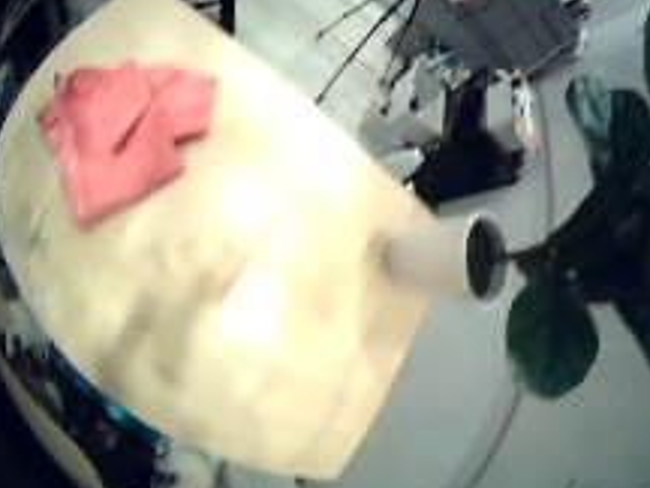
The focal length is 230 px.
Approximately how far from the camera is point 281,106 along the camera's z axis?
1.406 feet

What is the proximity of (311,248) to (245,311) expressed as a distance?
17.0 cm

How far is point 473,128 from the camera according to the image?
823 mm

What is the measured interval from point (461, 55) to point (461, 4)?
1.384 ft

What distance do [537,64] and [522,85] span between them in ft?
2.246

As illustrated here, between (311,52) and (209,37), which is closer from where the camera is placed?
(209,37)

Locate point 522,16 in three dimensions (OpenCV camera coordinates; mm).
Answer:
(1284, -1480, 613)

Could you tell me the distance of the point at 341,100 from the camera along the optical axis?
4.223ft

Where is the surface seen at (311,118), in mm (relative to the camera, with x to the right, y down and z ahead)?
(-38, -273, 454)

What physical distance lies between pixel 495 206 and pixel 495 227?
2.757ft

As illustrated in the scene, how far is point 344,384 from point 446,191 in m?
1.278

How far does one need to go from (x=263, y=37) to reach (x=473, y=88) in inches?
55.25

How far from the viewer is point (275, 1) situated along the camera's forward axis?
1087 mm

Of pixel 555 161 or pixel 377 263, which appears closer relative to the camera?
pixel 377 263

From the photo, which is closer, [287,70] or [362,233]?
[362,233]

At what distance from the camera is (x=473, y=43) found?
1.006 m

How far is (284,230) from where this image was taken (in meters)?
0.433

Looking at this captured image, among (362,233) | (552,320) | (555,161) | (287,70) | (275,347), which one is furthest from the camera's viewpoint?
(287,70)

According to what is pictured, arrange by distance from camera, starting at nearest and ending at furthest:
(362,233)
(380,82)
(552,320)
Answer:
(552,320) < (362,233) < (380,82)

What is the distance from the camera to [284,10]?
1121 millimetres

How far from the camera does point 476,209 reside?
1.091 meters

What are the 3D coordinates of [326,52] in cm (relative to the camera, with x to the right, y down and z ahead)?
(-4.6, -133.9, 125.1)

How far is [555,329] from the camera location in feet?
0.445
